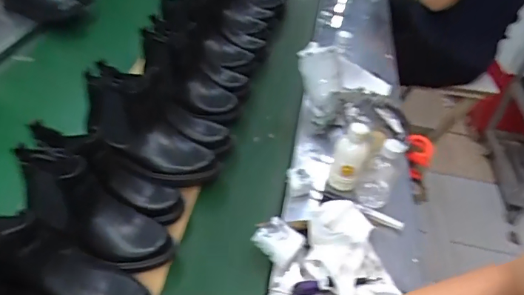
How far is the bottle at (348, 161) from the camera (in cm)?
75.5
